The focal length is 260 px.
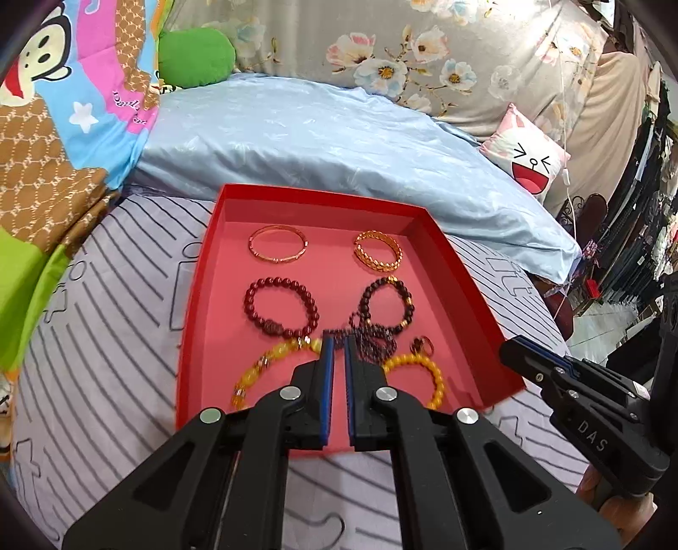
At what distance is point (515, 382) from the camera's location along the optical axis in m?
0.165

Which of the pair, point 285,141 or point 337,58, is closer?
point 285,141

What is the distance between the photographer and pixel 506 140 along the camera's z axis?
2.775 ft

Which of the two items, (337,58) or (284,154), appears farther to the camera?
(337,58)

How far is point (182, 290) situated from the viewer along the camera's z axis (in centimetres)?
19.9

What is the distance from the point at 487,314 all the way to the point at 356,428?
0.191m

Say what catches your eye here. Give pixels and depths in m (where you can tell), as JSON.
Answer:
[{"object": "brown bead bracelet", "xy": [387, 305]}, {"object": "tangled dark bead strand", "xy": [372, 339]}, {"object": "shallow red tray", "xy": [199, 271], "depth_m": 0.166}, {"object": "yellow bracelet", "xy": [417, 375]}, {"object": "dark red bead bracelet", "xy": [280, 309]}]

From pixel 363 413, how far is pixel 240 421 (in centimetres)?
4.0

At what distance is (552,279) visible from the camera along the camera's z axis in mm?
511

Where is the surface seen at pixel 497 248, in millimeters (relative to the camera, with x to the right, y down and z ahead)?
(356, -60, 508)

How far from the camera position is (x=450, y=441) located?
0.063 m

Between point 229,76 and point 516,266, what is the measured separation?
1.116 meters

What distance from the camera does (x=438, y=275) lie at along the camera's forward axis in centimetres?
27.7

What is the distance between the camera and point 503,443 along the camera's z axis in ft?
0.167

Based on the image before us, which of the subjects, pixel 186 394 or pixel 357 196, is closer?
pixel 186 394

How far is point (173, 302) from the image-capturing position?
0.188 m

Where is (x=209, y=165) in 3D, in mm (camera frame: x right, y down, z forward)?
(-192, -162, 326)

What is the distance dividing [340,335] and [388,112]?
926mm
